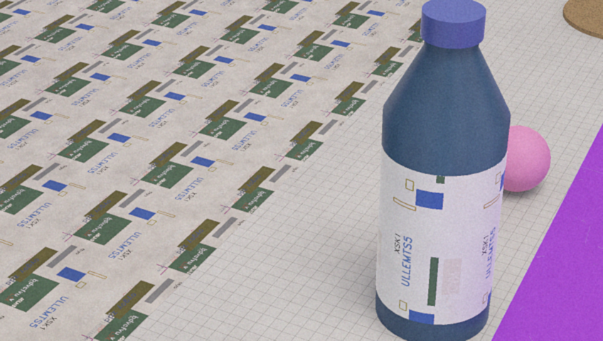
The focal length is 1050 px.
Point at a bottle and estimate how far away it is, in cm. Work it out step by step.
Pixel: (441, 182)
Endpoints: (380, 167), (504, 173)
Span in the image = sqrt((504 - 380)^2 + (173 - 167)^2) = 124 px
Actual span ≈ 6.1 cm
Distance = focal length * actual span / span in the image = 1050 * 6.1 / 124 = 51.7 cm
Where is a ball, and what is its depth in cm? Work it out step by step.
Pixel: (525, 159)
Endpoints: (525, 190), (531, 129)
Span in the image = sqrt((531 - 525)^2 + (190 - 129)^2) = 61 px
Actual span ≈ 3.9 cm
Distance = focal length * actual span / span in the image = 1050 * 3.9 / 61 = 67.1 cm
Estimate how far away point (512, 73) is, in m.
0.826
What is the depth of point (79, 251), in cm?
215.5
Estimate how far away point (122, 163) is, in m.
2.450
